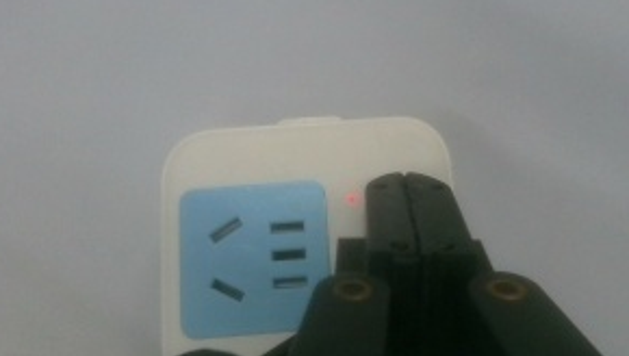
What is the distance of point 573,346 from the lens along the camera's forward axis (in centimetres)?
5.7

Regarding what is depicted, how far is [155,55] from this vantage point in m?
0.156

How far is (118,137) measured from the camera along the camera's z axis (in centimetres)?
15.1

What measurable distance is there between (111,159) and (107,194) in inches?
0.42

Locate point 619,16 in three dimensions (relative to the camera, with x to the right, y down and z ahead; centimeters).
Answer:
(10.3, -5.5, 14.9)

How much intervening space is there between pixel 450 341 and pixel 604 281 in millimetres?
85

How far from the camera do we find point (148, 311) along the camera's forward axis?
14.1 cm

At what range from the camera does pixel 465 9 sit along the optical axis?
0.153m

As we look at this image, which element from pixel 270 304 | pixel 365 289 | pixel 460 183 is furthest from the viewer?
pixel 460 183

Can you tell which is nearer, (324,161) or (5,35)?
(324,161)

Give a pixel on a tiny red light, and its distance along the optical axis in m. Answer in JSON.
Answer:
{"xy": [352, 200], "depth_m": 0.114}

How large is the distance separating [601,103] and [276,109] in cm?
10.5

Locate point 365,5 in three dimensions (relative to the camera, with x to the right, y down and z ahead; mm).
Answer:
(17, -57, 155)

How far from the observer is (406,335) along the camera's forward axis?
8.0 cm

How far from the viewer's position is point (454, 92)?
148 mm

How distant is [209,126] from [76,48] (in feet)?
0.165

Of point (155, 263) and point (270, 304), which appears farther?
point (155, 263)

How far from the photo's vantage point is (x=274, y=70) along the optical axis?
0.500ft
